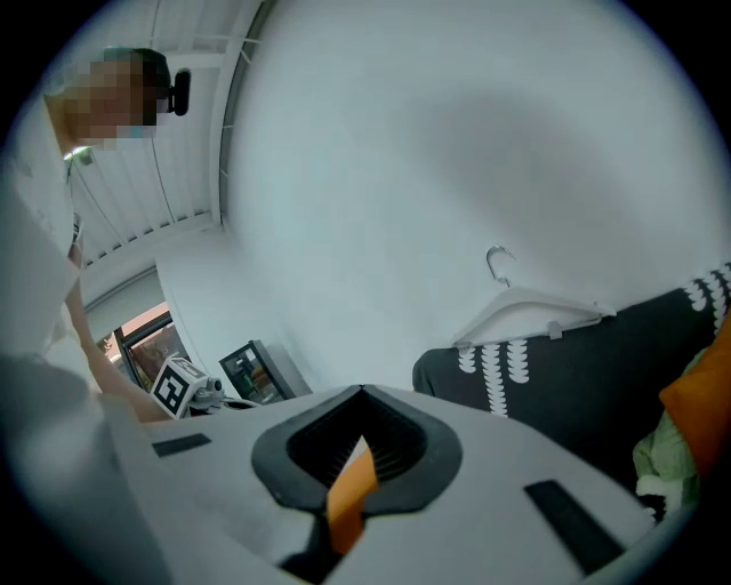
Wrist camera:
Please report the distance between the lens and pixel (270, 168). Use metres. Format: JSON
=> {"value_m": 0.743}
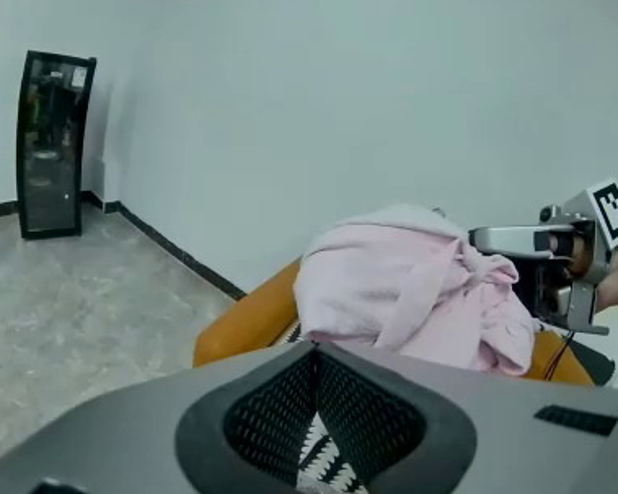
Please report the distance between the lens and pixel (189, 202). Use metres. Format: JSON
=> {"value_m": 1.213}
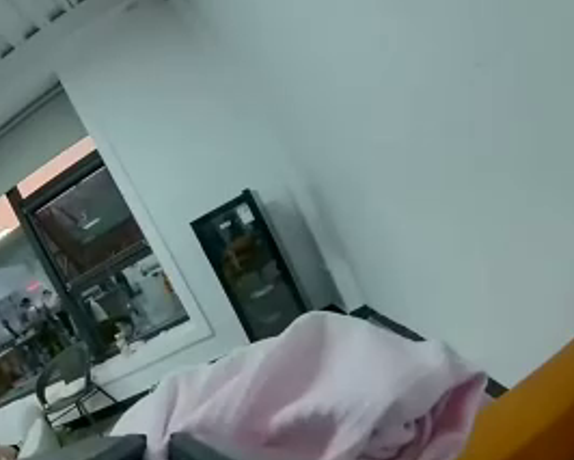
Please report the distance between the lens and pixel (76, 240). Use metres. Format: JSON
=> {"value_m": 2.028}
